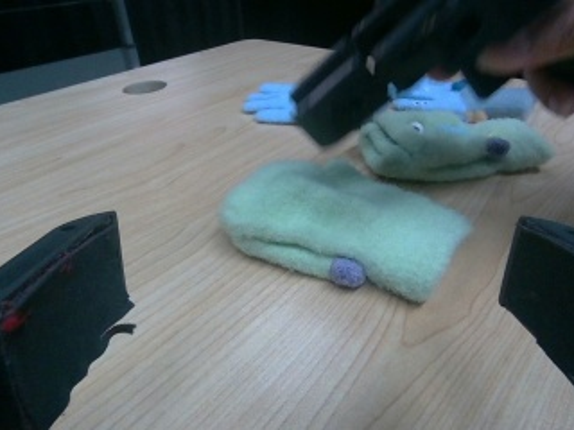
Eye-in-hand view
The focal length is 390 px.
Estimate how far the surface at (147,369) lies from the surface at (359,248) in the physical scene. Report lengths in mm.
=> 99 mm
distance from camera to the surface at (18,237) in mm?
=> 216 mm
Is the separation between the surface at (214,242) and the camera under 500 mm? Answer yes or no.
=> yes
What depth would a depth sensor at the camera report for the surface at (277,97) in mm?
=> 365 mm
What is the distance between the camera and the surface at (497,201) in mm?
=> 230 mm
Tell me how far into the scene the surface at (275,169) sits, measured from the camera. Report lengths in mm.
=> 211 mm
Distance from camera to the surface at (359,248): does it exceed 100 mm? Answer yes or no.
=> yes
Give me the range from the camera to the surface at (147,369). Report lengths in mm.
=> 146 mm
